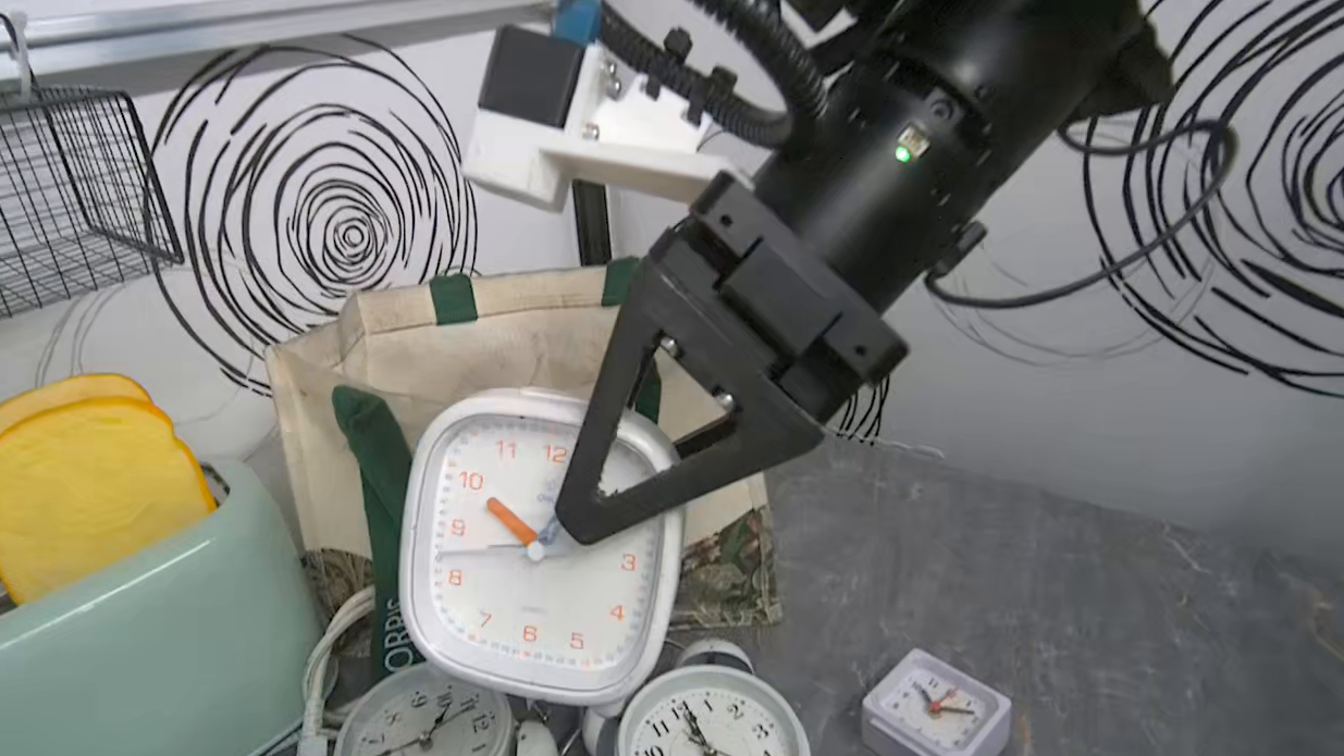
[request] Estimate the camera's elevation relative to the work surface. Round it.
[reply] 39 centimetres
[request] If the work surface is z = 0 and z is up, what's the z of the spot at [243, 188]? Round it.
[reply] 30 centimetres
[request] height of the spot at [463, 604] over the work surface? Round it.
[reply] 22 centimetres
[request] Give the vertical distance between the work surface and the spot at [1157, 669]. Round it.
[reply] 0 centimetres
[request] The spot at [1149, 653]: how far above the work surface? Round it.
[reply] 0 centimetres
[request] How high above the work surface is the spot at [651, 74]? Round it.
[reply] 37 centimetres
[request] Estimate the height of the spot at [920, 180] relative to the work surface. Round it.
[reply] 34 centimetres
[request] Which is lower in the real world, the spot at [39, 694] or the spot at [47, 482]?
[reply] The spot at [39, 694]
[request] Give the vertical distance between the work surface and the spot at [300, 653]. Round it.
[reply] 6 centimetres
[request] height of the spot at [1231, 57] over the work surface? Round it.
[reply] 30 centimetres
